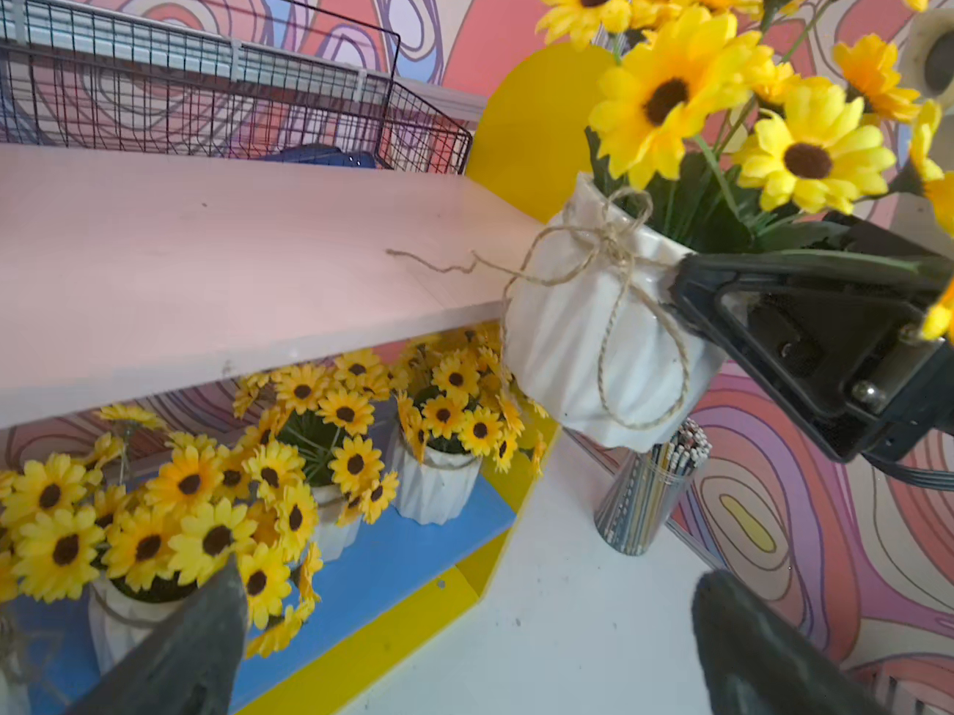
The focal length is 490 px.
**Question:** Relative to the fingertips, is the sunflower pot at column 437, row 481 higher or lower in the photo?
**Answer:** Higher.

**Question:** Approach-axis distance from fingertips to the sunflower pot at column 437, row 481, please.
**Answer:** ~26.6 centimeters.

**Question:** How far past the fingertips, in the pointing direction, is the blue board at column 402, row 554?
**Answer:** ~23.3 centimeters.

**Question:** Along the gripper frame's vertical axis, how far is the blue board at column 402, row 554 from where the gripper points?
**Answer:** Down 27.9 centimeters.

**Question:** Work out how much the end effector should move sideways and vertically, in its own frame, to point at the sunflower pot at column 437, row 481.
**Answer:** Left 2.6 centimeters / down 23.1 centimeters.

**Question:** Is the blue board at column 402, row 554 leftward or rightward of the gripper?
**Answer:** Left.

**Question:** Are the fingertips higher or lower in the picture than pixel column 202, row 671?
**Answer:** Higher.

